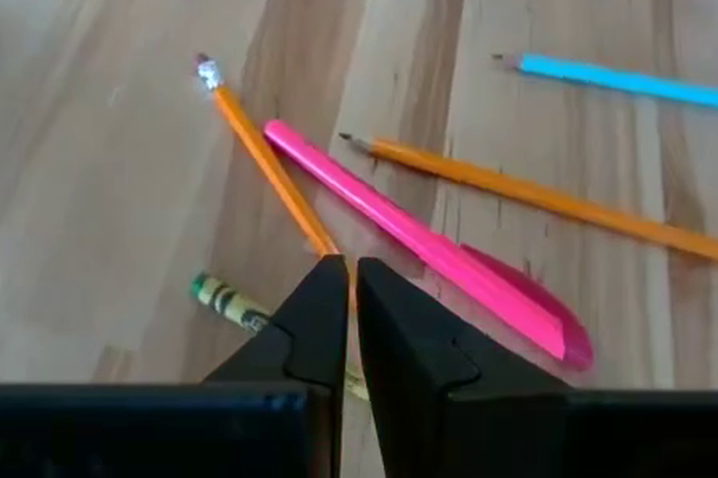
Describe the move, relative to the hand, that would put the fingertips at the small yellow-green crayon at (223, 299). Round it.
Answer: 0.04 metres to the left / 0.04 metres down / 0.06 metres forward.
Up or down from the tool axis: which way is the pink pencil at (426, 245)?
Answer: Down.
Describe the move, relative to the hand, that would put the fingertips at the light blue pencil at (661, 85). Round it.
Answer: 0.14 metres to the right / 0.03 metres up / 0.13 metres forward.
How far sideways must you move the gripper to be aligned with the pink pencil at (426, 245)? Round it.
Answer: 0.03 metres to the right.
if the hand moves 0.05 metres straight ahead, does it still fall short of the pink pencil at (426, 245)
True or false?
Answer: True.
